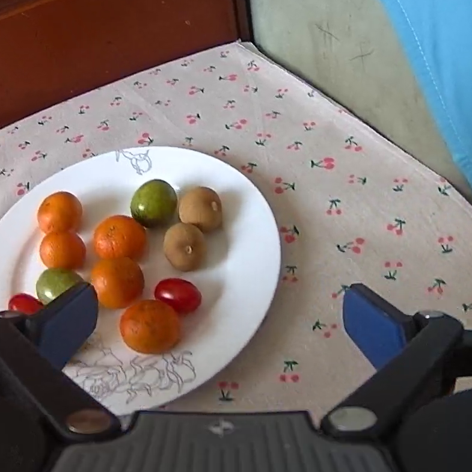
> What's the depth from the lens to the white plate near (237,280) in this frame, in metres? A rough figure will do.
Roughly 0.25 metres
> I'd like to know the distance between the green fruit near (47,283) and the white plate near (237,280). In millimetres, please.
Roughly 111 millimetres
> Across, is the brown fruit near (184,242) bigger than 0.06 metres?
No
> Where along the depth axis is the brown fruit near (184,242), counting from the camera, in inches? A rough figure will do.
Roughly 10 inches
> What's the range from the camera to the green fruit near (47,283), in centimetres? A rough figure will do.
Roughly 24 centimetres
